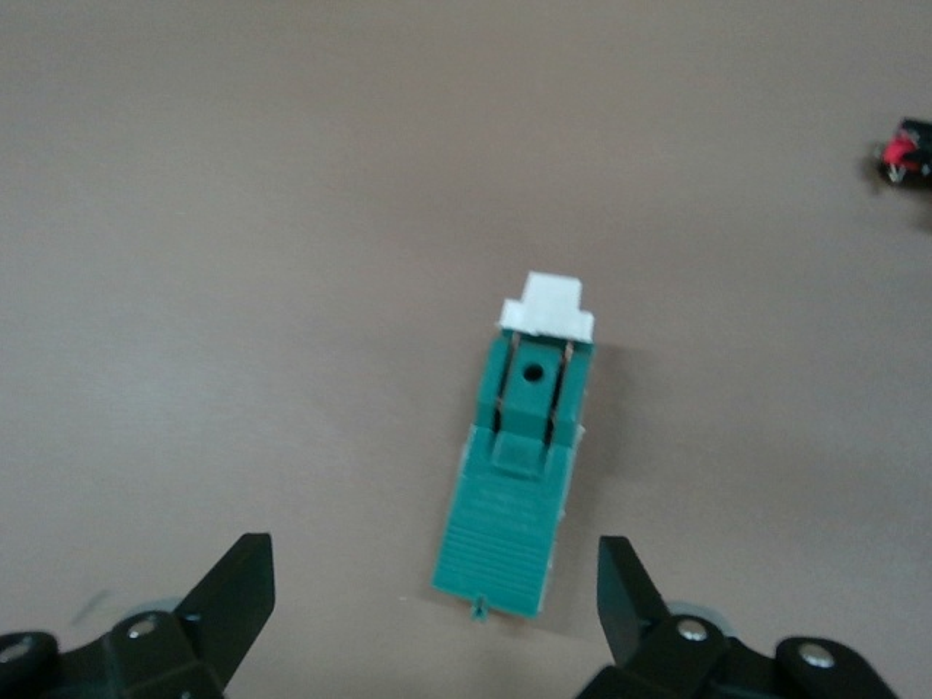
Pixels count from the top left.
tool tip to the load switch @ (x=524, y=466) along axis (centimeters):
6.2
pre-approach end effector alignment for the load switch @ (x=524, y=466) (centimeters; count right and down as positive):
[3.2, -1.3]
